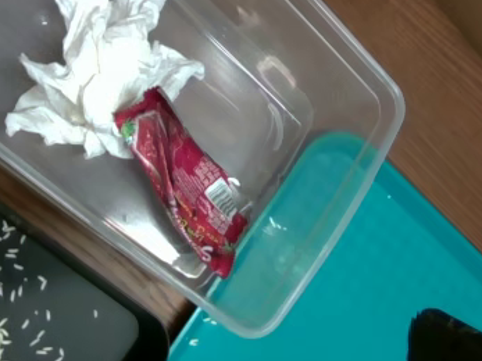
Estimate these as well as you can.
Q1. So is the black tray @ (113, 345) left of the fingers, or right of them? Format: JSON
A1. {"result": "left"}

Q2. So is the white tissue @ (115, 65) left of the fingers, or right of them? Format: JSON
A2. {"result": "left"}

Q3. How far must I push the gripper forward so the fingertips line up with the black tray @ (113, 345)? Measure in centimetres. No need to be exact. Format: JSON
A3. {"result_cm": 16}

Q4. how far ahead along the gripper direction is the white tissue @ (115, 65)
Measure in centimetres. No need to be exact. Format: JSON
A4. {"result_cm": 20}

